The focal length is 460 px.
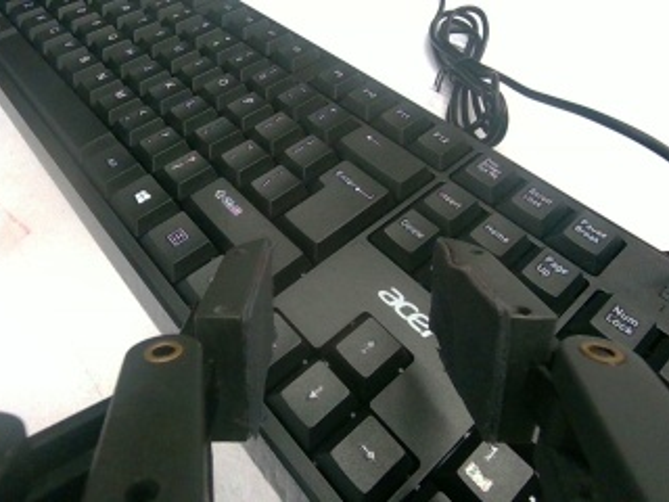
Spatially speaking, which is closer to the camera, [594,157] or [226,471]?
[226,471]

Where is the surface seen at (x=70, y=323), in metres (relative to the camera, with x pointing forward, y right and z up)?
(0.147, -0.088, -0.024)

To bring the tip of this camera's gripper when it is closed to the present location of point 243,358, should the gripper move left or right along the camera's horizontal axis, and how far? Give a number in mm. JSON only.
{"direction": "left", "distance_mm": 18}

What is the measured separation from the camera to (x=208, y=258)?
0.473 feet

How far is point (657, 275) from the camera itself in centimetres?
14.2

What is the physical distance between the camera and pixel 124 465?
48 mm

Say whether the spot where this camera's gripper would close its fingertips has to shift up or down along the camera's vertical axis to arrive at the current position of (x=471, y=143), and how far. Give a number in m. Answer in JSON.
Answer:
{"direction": "up", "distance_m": 0.047}

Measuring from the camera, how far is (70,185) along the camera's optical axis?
0.183m

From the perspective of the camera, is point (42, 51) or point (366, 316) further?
point (42, 51)

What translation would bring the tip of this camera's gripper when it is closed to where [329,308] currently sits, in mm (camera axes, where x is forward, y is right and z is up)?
(21, -5, -11)

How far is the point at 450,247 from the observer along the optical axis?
0.311ft

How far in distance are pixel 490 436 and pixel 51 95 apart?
0.215 m

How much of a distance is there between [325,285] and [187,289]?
0.041 metres

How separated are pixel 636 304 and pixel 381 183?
0.280 ft

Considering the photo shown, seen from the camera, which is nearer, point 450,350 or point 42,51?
point 450,350

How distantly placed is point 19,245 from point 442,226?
0.155 meters

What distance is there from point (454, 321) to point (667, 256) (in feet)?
0.331

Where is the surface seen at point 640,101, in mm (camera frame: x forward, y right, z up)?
(234, 154, 75)

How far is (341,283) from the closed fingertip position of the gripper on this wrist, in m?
0.027

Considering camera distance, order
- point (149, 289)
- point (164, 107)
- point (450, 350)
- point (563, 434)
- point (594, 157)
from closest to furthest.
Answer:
point (563, 434) < point (450, 350) < point (149, 289) < point (164, 107) < point (594, 157)

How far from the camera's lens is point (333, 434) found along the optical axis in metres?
0.114

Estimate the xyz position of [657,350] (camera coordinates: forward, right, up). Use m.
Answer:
(0.127, 0.088, -0.027)

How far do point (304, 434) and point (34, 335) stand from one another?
0.321 feet

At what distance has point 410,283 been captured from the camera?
0.457ft

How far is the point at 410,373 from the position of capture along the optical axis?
0.123 meters

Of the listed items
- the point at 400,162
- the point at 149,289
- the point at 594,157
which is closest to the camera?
the point at 149,289

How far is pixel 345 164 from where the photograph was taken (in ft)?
0.535
